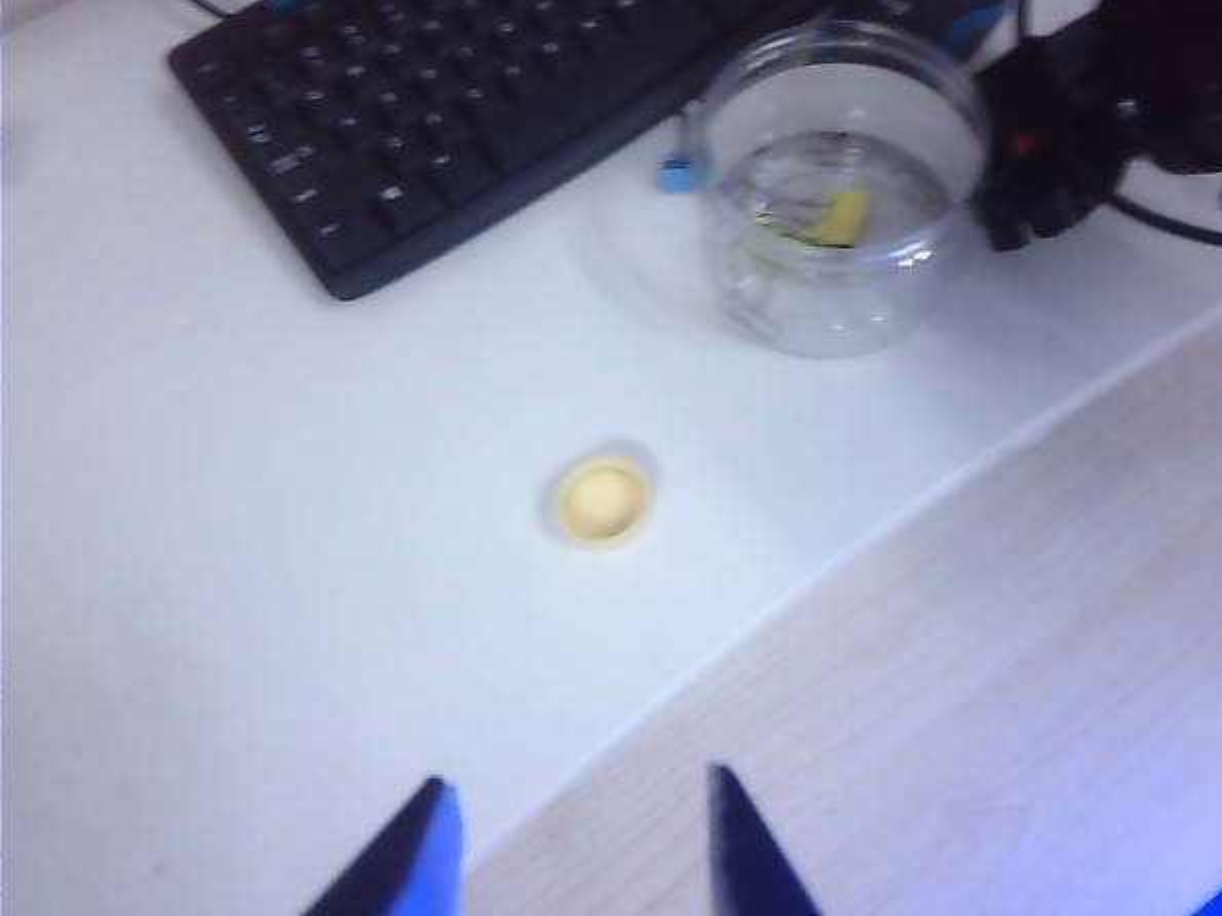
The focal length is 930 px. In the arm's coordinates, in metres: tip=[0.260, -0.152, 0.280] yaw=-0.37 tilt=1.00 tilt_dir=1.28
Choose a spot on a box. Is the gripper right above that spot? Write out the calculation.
Box: at (841, 309)
Spot straight below the gripper: (715, 887)
Gap right in the picture ≈ 0.046 m
Gap up in the picture ≈ 0.179 m
Picture right, in the arm's axes = (cos(yaw), sin(yaw)) = (cos(-0.37), sin(-0.37)) = (0.932, -0.362)
Picture up, in the arm's axes = (-sin(yaw), cos(yaw)) = (0.362, 0.932)
Move = gap right × picture right + gap up × picture up = 0.046 × (0.932, -0.362) + 0.179 × (0.362, 0.932) = (0.108, 0.150) m
Goal = tip + move = (0.260, -0.152) + (0.108, 0.150) = (0.368, -0.002) m
Length of the move = √(0.108² + 0.150²) = 0.185 m
Lined up (within 0.02 m)? 0.185 ≥ 0.02, so no
